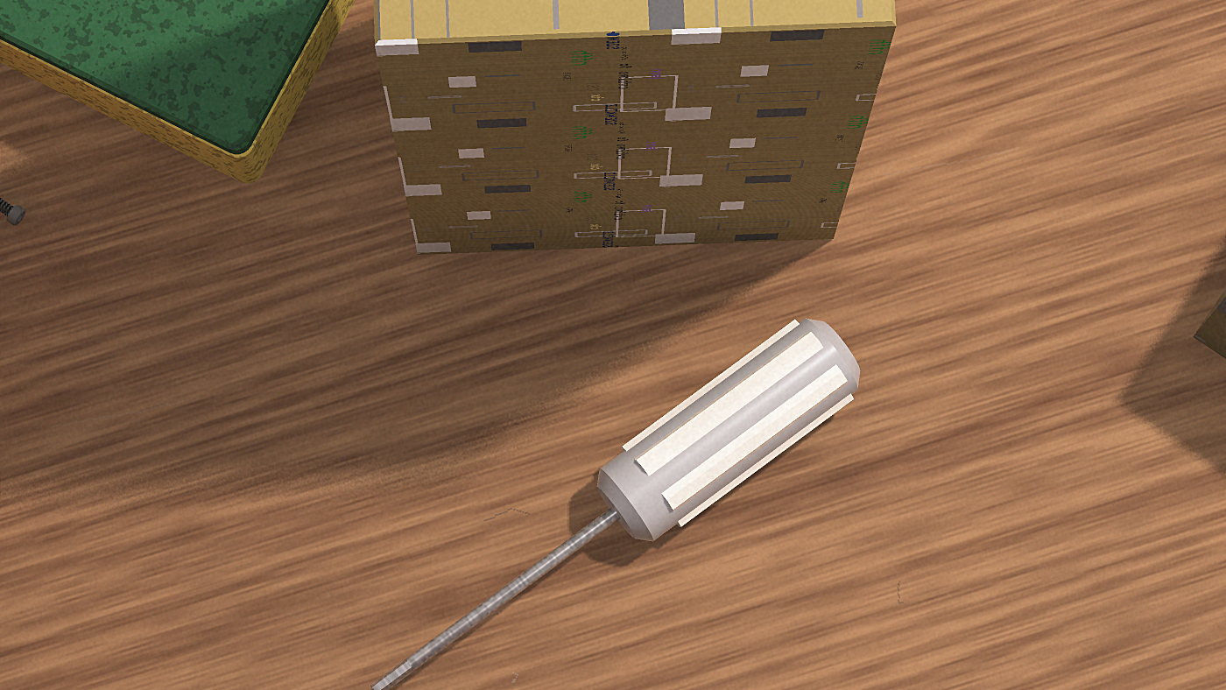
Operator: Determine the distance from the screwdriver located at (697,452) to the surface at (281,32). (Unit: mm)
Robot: 134 mm
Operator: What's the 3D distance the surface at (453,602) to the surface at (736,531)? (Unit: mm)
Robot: 67 mm
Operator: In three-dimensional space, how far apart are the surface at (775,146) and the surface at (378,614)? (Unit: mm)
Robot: 154 mm
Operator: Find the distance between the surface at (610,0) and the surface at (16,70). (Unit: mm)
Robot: 230 mm
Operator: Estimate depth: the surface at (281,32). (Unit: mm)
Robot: 846 mm
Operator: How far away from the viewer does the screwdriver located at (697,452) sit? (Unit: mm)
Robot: 841 mm
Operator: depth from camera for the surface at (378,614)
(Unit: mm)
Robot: 855 mm
